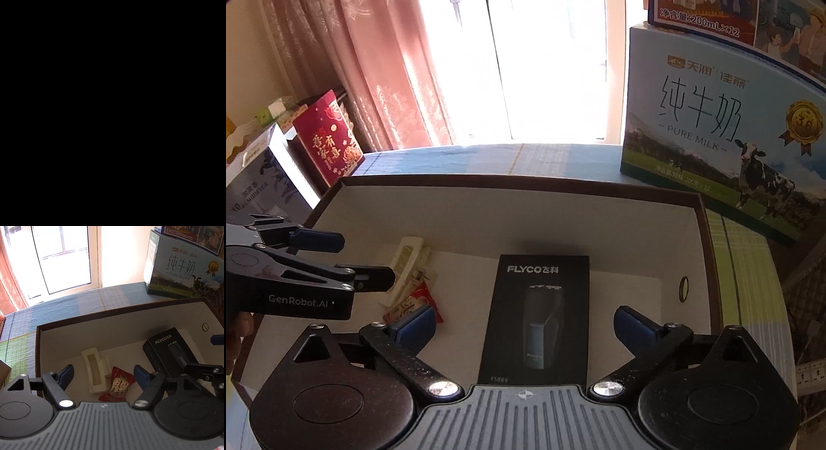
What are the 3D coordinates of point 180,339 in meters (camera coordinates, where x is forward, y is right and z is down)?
(0.249, 0.147, 0.003)

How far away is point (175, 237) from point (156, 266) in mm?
118

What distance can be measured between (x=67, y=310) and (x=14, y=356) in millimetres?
193

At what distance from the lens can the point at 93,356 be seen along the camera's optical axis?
0.237 meters

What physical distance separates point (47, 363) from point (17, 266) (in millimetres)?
1240

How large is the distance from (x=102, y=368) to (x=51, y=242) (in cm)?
132.9

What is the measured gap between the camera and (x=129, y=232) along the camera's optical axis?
54.4 centimetres

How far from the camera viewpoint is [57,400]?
0.201 ft

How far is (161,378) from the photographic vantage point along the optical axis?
0.303 feet

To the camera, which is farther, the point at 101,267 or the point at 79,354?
the point at 101,267

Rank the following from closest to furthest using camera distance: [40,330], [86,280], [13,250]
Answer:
[40,330] < [13,250] < [86,280]

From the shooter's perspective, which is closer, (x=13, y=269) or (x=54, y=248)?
(x=13, y=269)

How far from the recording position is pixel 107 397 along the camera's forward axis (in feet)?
0.680

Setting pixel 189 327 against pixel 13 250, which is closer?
pixel 189 327

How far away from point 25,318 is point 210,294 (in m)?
0.628

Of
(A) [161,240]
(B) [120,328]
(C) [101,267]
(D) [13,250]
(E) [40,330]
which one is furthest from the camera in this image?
(C) [101,267]

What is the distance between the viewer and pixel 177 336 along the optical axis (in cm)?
25.1

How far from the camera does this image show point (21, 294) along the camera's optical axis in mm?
952

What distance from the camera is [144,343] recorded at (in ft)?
0.938

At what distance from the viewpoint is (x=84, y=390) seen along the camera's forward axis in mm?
224

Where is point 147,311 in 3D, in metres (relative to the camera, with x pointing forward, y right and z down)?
(0.204, 0.059, -0.044)

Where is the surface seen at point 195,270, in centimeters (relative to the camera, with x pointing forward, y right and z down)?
(29.1, 26.0, -20.3)

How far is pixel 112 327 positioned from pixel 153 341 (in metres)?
0.089
